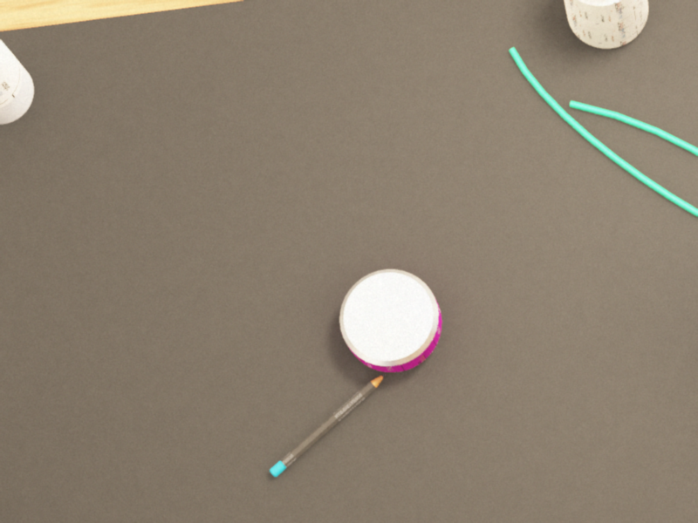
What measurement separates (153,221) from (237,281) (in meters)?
0.10

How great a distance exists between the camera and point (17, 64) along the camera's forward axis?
7.673 feet

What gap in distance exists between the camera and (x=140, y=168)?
2352mm

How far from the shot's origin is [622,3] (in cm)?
221.2

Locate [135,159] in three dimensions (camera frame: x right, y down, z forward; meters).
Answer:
(-0.191, -0.091, 2.354)

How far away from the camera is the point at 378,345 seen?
2.24m

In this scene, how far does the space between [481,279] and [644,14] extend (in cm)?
27.1

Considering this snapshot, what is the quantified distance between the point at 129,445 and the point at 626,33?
22.09 inches

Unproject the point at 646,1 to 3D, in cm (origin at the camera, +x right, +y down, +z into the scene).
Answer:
(25.7, -22.5, 227.7)

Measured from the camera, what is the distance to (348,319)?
7.390 feet

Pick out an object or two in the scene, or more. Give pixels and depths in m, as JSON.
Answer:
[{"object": "can", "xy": [391, 321], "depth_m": 2.247}]

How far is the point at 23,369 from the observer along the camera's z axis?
7.614 ft

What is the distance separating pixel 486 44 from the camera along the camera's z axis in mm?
2333

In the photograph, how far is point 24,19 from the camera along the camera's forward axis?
3393 mm

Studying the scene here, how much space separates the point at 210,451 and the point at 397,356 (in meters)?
0.18
